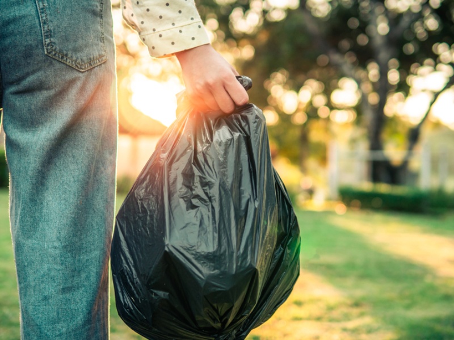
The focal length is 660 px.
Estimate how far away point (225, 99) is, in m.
1.063
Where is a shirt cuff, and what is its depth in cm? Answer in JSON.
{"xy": [175, 39], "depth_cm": 102.4}
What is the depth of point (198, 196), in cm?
105.5
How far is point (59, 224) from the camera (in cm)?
98.3
